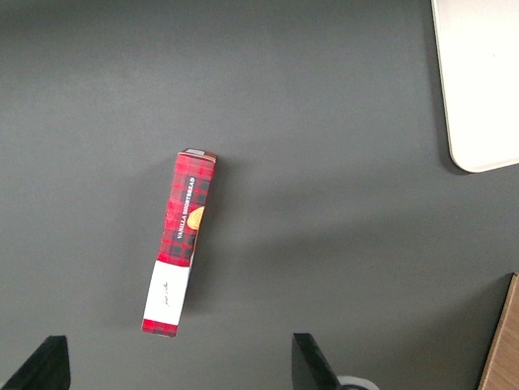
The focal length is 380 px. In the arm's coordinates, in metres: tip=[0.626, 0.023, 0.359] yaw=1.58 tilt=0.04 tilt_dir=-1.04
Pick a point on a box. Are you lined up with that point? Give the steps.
Box: at (182, 238)
Going straight down, the gripper lands at: (202, 218)
Gap right in the picture ~ -0.022 m
Gap up in the picture ~ -0.021 m
Picture right, in the arm's axes = (cos(yaw), sin(yaw)) = (cos(1.58), sin(1.58)) = (-0.009, 1.000)
Picture up, in the arm's axes = (-sin(yaw), cos(yaw)) = (-1.000, -0.009)
Move = gap right * picture right + gap up * picture up = -0.022 * (-0.009, 1.000) + (-0.021) * (-1.000, -0.009) = (0.021, -0.022) m
Target = tip + move = (0.626, 0.023) + (0.021, -0.022) = (0.647, 0.001) m
Distance to move = sqrt(0.021**2 + (-0.022)**2) = 0.030 m
Lined up (within 0.02 m)? 0.030 >= 0.02, so no
